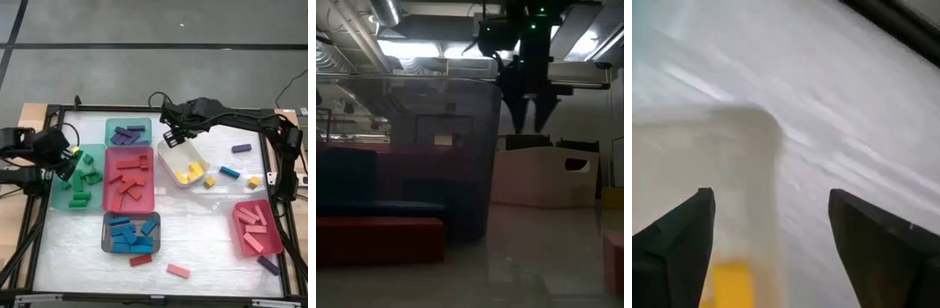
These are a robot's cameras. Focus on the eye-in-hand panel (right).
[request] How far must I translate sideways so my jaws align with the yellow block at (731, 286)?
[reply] left 2.3 cm
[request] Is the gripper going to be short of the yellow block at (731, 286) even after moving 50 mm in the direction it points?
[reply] yep
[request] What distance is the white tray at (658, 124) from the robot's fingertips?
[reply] around 15.9 cm
